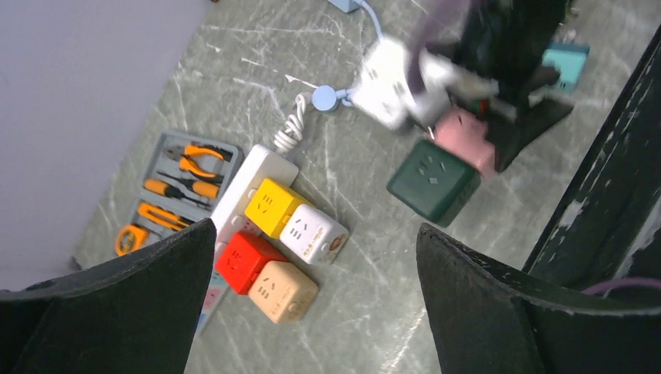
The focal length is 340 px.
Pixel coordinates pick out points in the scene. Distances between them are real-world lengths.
d(the point at (451, 126), the point at (517, 100)): 3.3 inches
further back: the point at (17, 225) or the point at (517, 100): The point at (17, 225)
the point at (319, 283) distance from lens: 17.8 inches
the point at (461, 221) distance from lens: 15.7 inches
farther from camera (the point at (451, 126) vs the point at (412, 333)): The point at (412, 333)
the point at (150, 253) camera range: 4.0 inches
Euclidean distance the point at (412, 333) to the point at (461, 221): 5.6 inches
